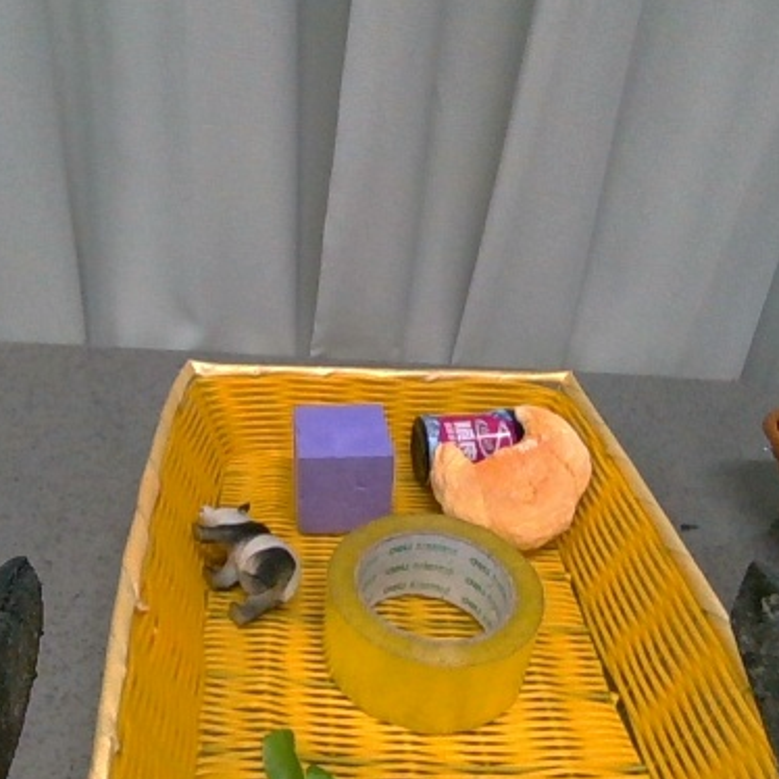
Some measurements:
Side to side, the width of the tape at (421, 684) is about 100 millimeters.
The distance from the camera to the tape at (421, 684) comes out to 386 millimeters.
